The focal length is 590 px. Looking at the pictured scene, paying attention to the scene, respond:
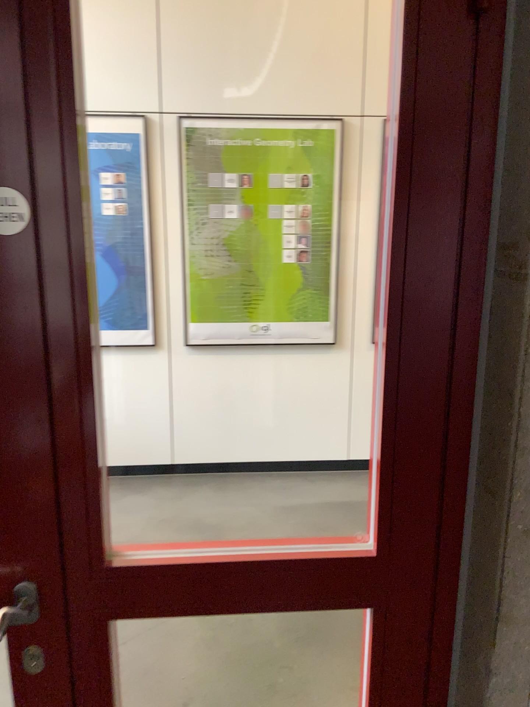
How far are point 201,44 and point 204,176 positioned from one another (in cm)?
69

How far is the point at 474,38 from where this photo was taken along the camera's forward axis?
75 centimetres

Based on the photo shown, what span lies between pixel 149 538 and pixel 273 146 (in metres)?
2.20

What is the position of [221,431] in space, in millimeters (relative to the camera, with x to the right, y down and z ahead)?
(-270, 533, 3680)

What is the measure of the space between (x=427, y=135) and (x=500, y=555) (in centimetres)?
58

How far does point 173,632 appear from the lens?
227cm

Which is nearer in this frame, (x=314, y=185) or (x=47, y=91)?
(x=47, y=91)

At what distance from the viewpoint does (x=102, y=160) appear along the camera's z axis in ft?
10.8

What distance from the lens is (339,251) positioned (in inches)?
138

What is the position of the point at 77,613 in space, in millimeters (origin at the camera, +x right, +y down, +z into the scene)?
(-280, 401, 881)

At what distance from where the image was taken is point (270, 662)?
84.4 inches

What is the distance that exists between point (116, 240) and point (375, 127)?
1637 millimetres

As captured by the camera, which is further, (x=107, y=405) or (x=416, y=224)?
(x=107, y=405)

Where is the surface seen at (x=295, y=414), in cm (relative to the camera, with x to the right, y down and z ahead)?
(20, 43, 371)

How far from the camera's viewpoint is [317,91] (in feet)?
10.8

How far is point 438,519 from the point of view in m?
0.89

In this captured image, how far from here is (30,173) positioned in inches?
29.4

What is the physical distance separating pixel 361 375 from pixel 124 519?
1663 mm

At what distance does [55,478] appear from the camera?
0.84 metres

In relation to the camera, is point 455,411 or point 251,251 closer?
point 455,411

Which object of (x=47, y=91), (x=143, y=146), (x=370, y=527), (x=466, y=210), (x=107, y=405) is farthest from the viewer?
(x=107, y=405)

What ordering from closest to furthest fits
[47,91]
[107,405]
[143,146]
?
[47,91]
[143,146]
[107,405]

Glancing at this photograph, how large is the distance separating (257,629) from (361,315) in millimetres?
1999
